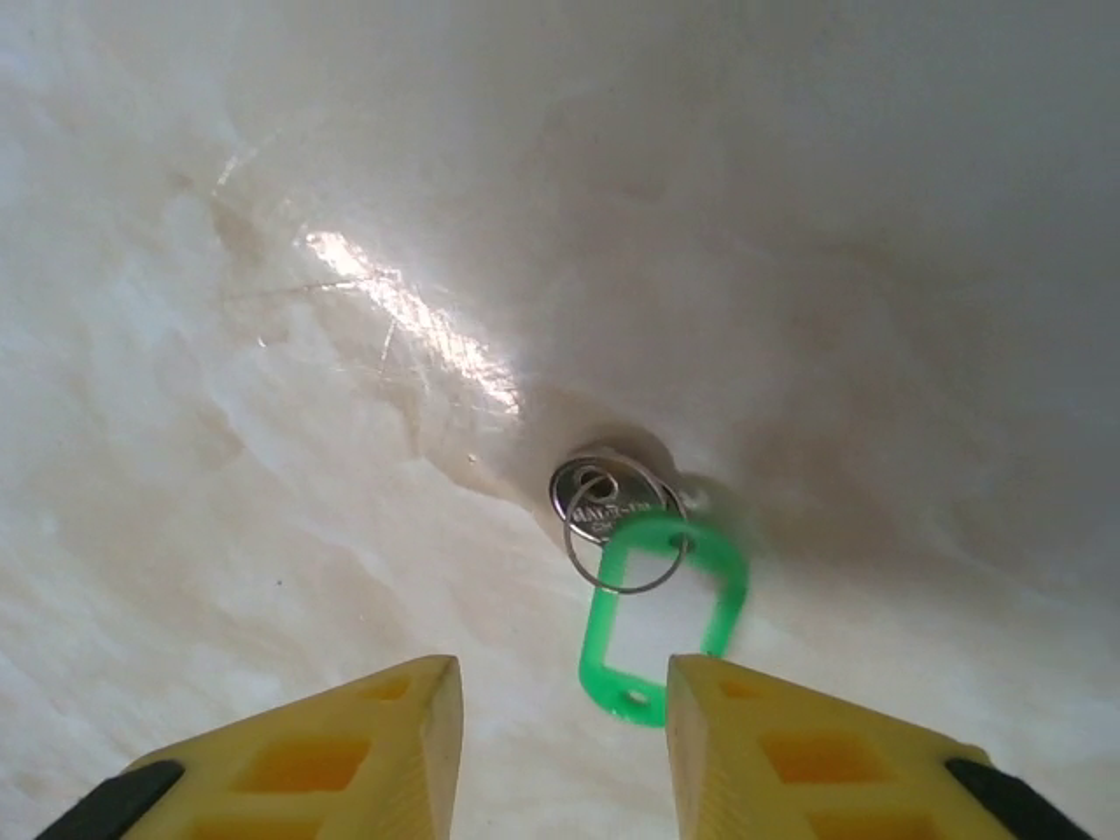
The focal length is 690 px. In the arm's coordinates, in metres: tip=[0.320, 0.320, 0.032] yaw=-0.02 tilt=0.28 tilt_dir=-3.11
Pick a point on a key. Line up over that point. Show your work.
Key: at (664, 616)
Going straight down, the gripper lands at: (601, 583)
Gap right in the image ≈ 0.011 m
Gap up in the image ≈ -0.005 m
Image right, in the arm's axes = (cos(yaw), sin(yaw)) = (cos(-0.02), sin(-0.02)) = (1.000, -0.020)
Image up, in the arm's axes = (-sin(yaw), cos(yaw)) = (0.020, 1.000)
Move = gap right × image right + gap up × image up = 0.011 × (1.000, -0.020) + (-0.005) × (0.020, 1.000) = (0.011, -0.005) m
Goal = tip + move = (0.320, 0.320) + (0.011, -0.005) = (0.331, 0.315) m
Distance to move = √(0.011² + (-0.005)²) = 0.012 m
Lined up to begin with (within 0.02 m)? 0.012 < 0.02, so yes
